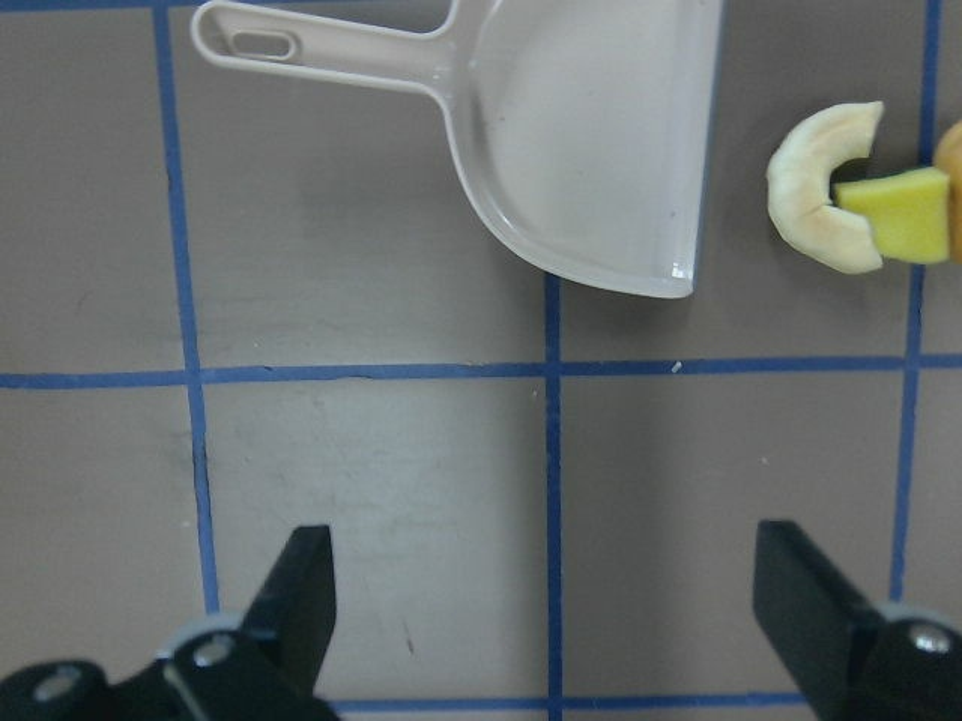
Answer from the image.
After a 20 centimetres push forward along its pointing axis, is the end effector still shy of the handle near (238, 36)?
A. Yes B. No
A

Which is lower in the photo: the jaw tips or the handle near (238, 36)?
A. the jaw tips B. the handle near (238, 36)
A

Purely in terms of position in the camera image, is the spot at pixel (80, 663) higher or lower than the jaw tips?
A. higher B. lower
B

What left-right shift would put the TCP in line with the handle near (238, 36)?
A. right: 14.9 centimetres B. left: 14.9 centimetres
B

